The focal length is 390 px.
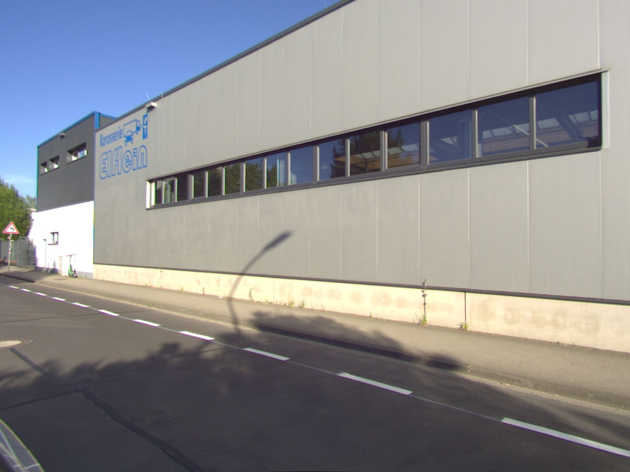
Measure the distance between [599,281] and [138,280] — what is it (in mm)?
15505

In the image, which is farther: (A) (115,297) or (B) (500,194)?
(A) (115,297)

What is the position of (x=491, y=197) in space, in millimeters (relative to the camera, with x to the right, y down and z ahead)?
(3156, -675, 7029)

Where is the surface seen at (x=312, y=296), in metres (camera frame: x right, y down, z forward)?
(-0.08, 1.46, 9.80)

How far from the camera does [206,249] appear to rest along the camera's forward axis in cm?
1290

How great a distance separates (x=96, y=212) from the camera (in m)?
19.3

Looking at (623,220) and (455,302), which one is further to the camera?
(455,302)

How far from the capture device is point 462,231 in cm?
734

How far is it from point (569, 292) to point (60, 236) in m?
25.1

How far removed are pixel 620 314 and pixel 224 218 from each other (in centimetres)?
990

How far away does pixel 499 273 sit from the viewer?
6932mm

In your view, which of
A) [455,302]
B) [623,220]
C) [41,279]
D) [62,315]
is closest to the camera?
[623,220]

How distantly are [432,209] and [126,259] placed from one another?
14.0 meters

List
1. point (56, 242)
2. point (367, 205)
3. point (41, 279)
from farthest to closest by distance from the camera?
point (56, 242) → point (41, 279) → point (367, 205)

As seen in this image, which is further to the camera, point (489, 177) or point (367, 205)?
point (367, 205)

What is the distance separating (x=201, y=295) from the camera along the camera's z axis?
13097 millimetres

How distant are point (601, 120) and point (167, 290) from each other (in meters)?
13.5

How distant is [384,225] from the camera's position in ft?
27.8

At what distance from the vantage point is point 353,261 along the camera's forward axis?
8980mm

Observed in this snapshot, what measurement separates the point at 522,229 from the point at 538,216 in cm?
32

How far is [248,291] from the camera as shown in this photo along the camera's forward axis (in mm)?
11484

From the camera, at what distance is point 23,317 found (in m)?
9.00

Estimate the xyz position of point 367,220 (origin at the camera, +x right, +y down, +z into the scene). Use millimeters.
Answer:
(1169, -338, 8749)
